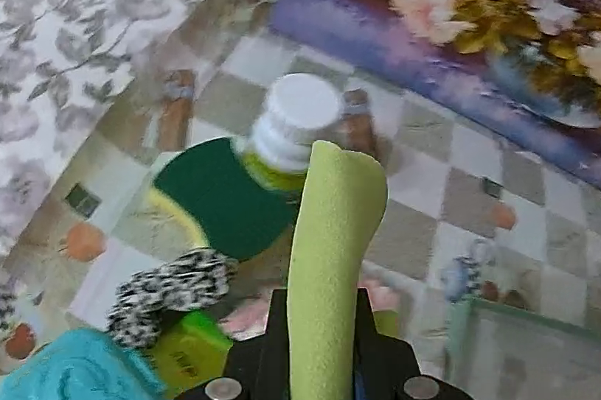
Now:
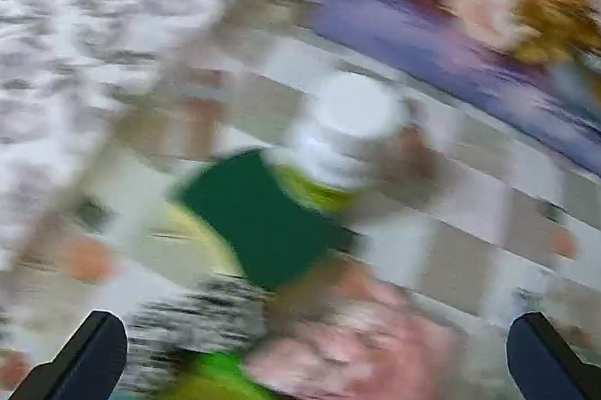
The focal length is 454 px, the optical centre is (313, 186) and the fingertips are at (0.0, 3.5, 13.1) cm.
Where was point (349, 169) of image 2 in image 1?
[301, 155]
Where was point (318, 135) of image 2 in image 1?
[274, 126]
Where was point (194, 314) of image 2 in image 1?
[171, 278]
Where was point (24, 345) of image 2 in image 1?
[30, 318]
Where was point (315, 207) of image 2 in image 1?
[277, 189]
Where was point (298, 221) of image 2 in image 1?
[263, 201]
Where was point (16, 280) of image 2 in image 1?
[18, 262]
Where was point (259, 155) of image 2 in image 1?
[229, 144]
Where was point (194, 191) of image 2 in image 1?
[171, 178]
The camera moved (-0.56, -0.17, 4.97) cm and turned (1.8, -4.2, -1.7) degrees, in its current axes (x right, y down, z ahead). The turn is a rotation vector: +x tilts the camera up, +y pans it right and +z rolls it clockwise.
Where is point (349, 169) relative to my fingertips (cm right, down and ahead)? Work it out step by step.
Match in image 1: (301, 155)
Lens distortion: small
Corrected for the turn = (301, 155) rotated by (-1.8, 4.2, 1.7) degrees = (335, 169)
Disparity in x = 335 - 349 = -14 px
Pixels from centre = 335 - 313 = 22 px
Depth = (focal length * move right - pixels from centre * move ahead) / disparity = (454 * (-0.56) - 22 * 4.97) / (-14) = (-254.24 - 109.34) / (-14) = -363.58 / (-14) = 26.0 cm
Right of the camera = (x - centre x) * depth / focal length = (349 - 313) * 26.0 / 454 = 2.1 cm
Down from the camera = (y - centre y) * depth / focal length = (169 - 186) * 26.0 / 454 = -1.0 cm
From the fingertips = (right, down, depth) - fingertips = (2.1, -1.0, 26.0) - (0.0, 3.5, 13.1) = (2.1, -4.5, 12.9) cm
Would closing now pinch that exact spot? no
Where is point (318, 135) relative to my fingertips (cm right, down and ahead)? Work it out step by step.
Match in image 1: (274, 126)
Lens distortion: small
Corrected for the turn = (274, 126) rotated by (-1.8, 4.2, 1.7) degrees = (309, 140)
Disparity in x = 309 - 318 = -9 px, too small to triangulate
Estimated depth ~ 25.8 cm
Right of the camera = (x - centre x) * depth / focal length = (318 - 313) * 25.8 / 454 = 0.3 cm
Down from the camera = (y - centre y) * depth / focal length = (135 - 186) * 25.8 / 454 = -2.9 cm
From the fingertips = (right, down, depth) - fingertips = (0.3, -2.9, 25.8) - (0.0, 3.5, 13.1) = (0.3, -6.4, 12.7) cm
Would closing now pinch that exact spot? no
